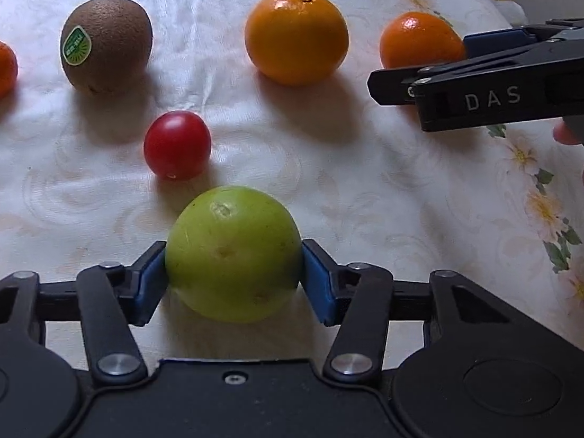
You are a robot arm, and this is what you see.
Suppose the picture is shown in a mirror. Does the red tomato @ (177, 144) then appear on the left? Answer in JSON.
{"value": "no"}
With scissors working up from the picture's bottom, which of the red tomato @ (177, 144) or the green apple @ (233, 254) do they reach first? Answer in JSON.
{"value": "the green apple"}
